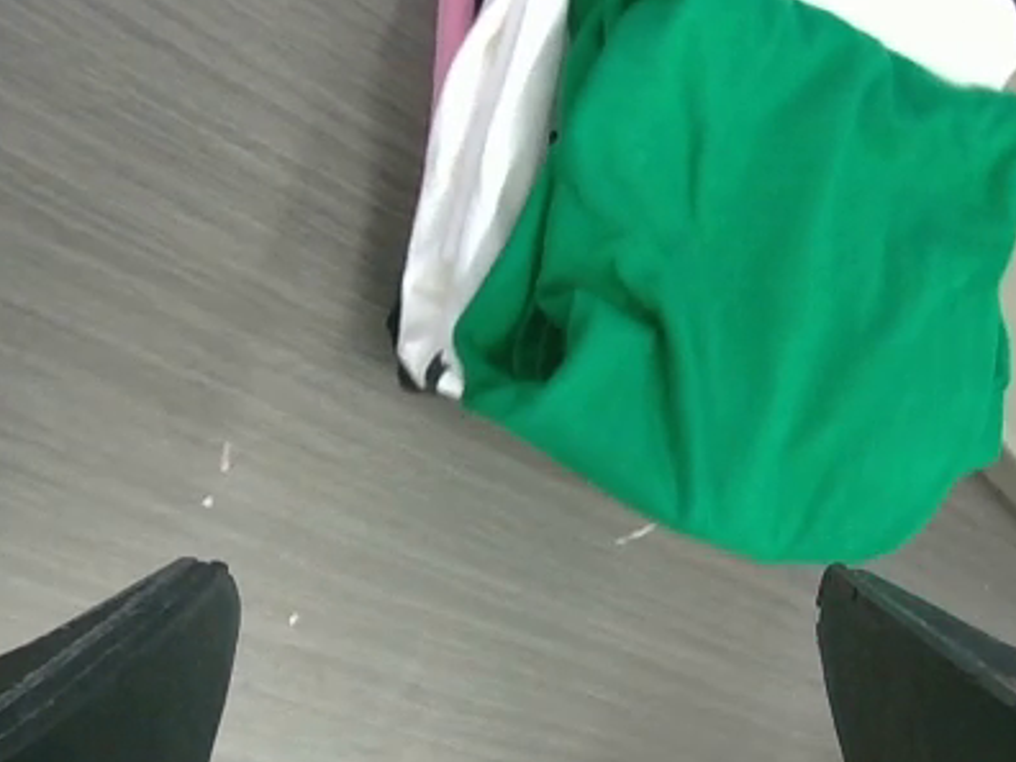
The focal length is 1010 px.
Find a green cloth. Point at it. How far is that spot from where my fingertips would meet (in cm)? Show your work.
Where the fingertips would meet: at (526, 580), depth ~ 14.9 cm
Green cloth: at (737, 311), depth ~ 33.7 cm
Forward = object depth - fingertip depth = 33.7 - 14.9 = 18.8 cm
Right of the fingertips ~ 6.6 cm
Down from the fingertips ~ -6.7 cm
Distance = sqrt(forward**2 + right**2 + down**2) = sqrt(18.8**2 + 6.6**2 + (-6.7)**2) = 21.0 cm
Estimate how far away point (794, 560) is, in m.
0.373
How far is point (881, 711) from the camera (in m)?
0.122
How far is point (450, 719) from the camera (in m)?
0.420
